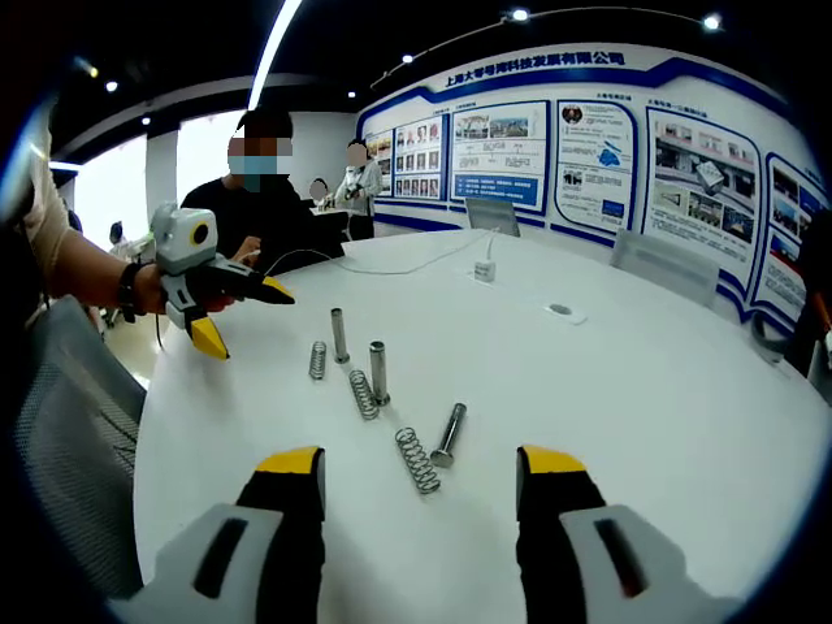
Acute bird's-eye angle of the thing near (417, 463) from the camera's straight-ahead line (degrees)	22
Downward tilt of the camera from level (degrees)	26
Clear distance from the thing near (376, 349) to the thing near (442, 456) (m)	0.057
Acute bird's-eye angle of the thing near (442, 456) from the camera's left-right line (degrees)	66
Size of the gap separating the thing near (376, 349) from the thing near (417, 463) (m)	0.033
